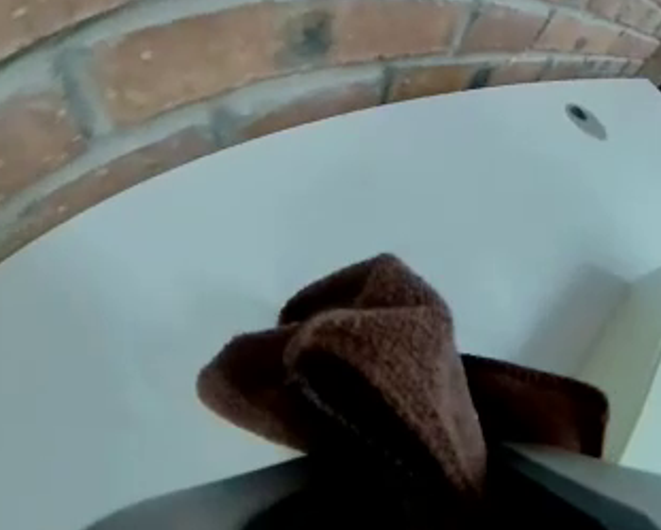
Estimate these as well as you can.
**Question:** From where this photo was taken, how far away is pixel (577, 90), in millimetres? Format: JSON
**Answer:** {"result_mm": 298}

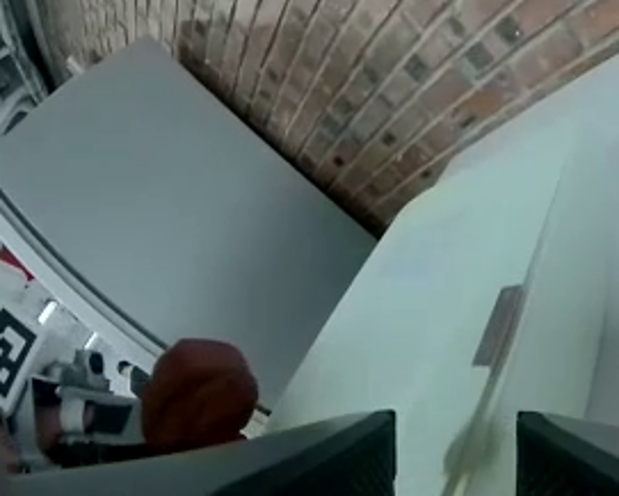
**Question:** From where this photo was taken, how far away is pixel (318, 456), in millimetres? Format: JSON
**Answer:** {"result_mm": 75}

